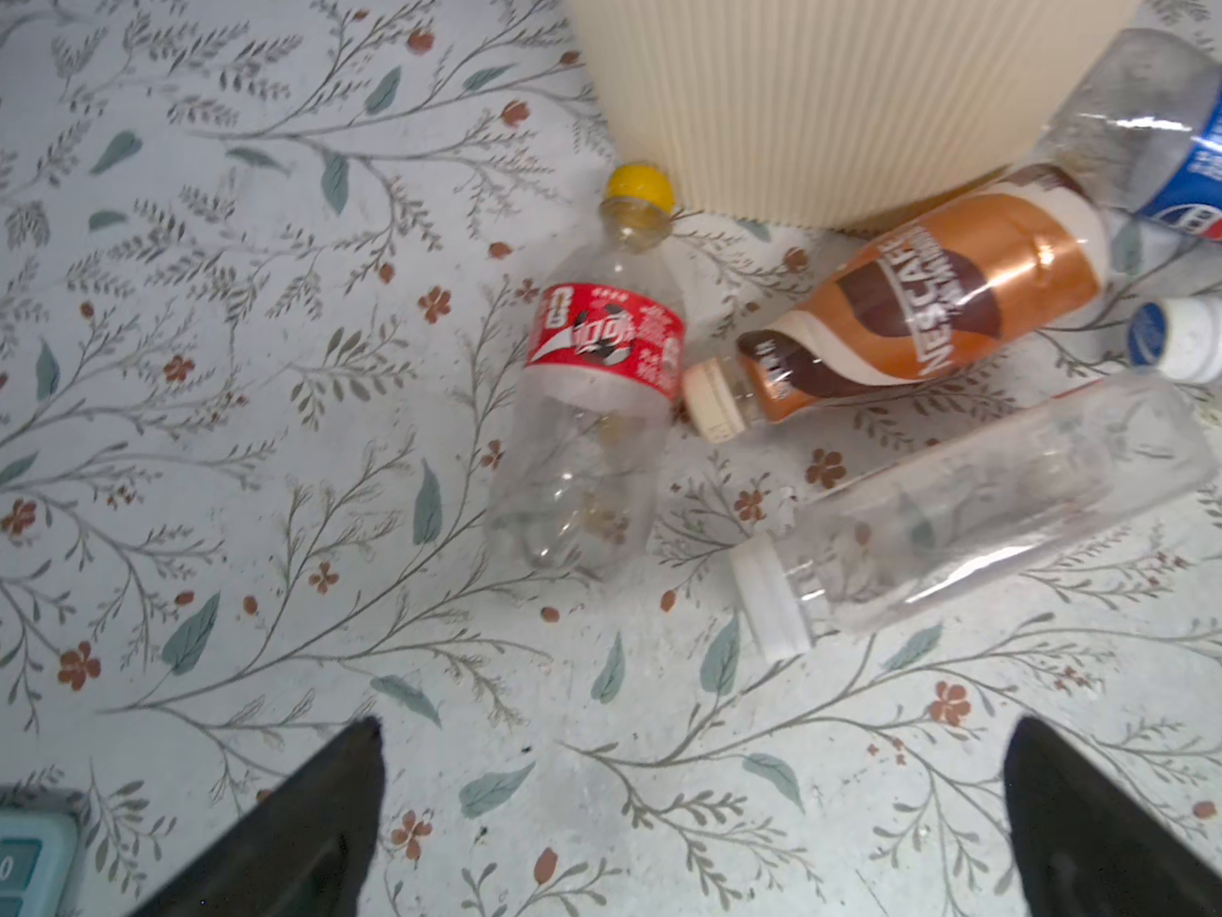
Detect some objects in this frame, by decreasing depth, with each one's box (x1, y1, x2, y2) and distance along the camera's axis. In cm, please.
- brown plastic bottle: [684, 166, 1109, 443]; 22.6 cm
- bottle with red label: [488, 163, 684, 575]; 21.9 cm

